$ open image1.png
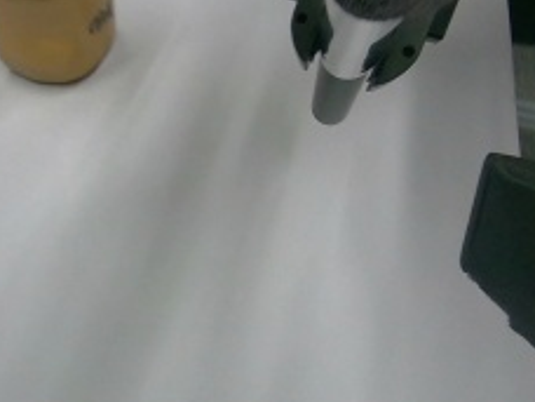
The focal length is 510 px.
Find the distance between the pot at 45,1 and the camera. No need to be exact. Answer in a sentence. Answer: The pot at 45,1 appears at a camera distance of 0.26m.
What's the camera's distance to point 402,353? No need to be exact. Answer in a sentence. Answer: The camera is separated from point 402,353 by 0.23m.
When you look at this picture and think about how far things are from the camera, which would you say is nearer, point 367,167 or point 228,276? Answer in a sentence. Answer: In this photo, of point 367,167 and point 228,276, the one closer to the camera is point 228,276.
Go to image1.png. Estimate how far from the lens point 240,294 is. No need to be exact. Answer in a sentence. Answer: The camera's distance to point 240,294 comes out to 0.24m.
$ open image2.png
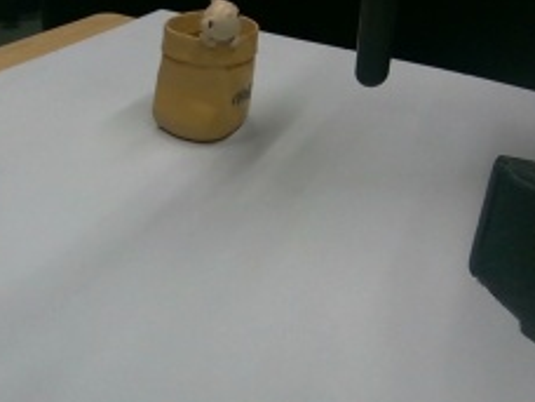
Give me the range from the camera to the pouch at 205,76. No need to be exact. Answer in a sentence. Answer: The camera's distance to the pouch at 205,76 comes out to 0.36m.
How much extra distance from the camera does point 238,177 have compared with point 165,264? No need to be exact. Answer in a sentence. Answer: Depth-wise, point 238,177 exceeds point 165,264 by 0.08m.
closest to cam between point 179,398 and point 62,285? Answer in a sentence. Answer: Of the two, point 179,398 and point 62,285, the one nearest the camera is point 179,398.
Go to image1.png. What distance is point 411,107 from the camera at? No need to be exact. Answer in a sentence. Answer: The distance between the lens and point 411,107 is 0.33m.
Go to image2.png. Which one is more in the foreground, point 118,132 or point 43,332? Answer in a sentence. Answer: Between point 118,132 and point 43,332, the lens is nearest to point 43,332.
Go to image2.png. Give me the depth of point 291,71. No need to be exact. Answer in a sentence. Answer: As far as I can tell, point 291,71 is 0.53m from the camera.
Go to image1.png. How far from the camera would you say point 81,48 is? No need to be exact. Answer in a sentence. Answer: In camera coordinates, point 81,48 has a depth of 0.29m.
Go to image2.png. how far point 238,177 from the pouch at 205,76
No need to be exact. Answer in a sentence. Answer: The pouch at 205,76 lies at a distance from point 238,177 of about 0.08m.
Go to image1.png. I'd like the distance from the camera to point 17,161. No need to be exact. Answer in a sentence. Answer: The depth of point 17,161 is 0.27m.
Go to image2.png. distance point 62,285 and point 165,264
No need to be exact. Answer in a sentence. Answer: The segment joining point 62,285 and point 165,264 has a length of 0.06m.
